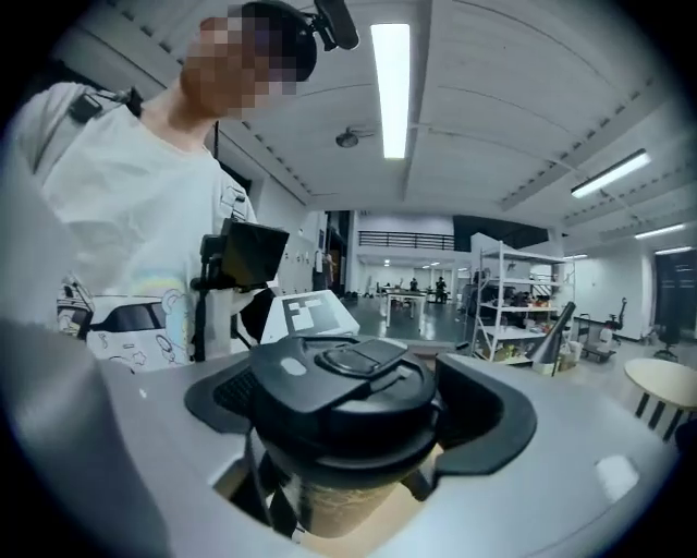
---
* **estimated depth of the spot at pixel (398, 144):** 1.14 m
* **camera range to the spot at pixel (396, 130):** 0.98 m
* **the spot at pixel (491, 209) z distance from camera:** 2.27 m
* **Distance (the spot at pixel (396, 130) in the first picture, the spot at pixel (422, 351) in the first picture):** 2.90 m
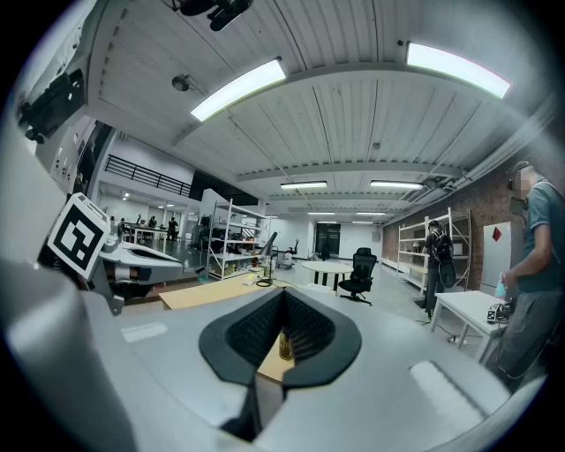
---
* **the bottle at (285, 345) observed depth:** 0.36 m
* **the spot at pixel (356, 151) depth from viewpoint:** 2.03 m
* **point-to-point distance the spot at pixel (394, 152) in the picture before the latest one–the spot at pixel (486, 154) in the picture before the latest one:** 1.19 m
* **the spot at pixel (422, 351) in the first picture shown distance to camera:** 2.47 m
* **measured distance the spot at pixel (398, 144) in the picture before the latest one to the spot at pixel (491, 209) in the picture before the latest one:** 2.38 m
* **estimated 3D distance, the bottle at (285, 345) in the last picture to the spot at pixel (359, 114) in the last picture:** 2.25 m
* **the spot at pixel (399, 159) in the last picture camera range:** 1.90 m
